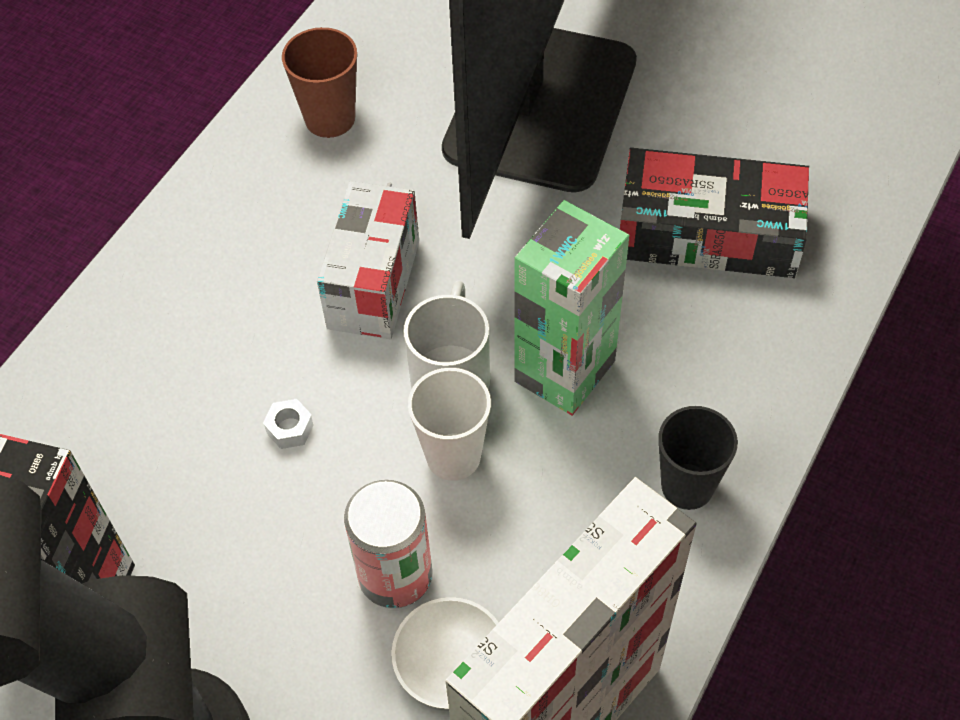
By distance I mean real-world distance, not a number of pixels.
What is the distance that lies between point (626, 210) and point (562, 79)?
0.24 metres

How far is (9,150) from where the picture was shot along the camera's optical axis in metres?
2.40

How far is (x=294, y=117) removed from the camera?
151.6 centimetres

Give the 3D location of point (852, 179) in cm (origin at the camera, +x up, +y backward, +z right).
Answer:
(18.9, -145.2, 38.9)

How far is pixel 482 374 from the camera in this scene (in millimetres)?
1284

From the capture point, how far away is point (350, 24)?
1590 millimetres

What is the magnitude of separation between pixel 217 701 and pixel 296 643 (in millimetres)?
90

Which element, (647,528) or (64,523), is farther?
(64,523)

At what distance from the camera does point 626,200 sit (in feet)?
4.46

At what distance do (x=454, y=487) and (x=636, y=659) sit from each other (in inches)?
10.98

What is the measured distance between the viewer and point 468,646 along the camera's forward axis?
118.4 cm

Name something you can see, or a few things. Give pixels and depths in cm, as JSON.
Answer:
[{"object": "monitor", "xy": [553, 107], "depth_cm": 150.2}]

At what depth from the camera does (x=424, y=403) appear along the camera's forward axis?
4.067 feet

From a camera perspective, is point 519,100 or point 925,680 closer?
point 519,100

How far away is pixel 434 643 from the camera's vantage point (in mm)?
1186

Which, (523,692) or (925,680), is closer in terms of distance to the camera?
(523,692)

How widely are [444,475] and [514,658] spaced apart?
1.291ft

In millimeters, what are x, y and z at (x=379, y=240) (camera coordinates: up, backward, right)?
(114, -1320, -95)
